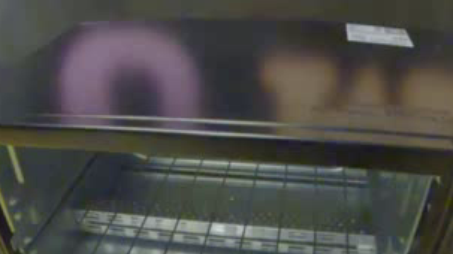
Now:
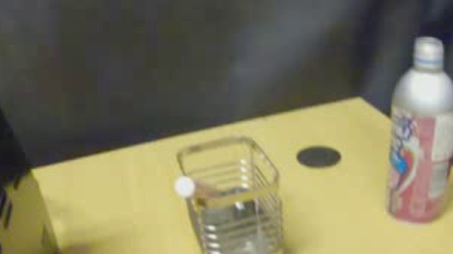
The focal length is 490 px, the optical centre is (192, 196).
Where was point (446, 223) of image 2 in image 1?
out of view
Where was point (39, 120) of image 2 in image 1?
hidden
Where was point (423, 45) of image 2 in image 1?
out of view
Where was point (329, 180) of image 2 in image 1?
out of view
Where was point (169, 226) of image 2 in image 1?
out of view
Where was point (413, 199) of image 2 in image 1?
out of view
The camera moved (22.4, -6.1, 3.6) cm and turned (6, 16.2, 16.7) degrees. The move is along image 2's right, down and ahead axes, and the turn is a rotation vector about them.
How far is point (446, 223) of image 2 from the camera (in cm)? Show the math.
In image 1: out of view, so can't triangulate
Depth ≈ 42.4 cm
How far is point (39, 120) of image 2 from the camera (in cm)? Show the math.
In image 1: hidden, so can't triangulate
Depth ≈ 69.1 cm
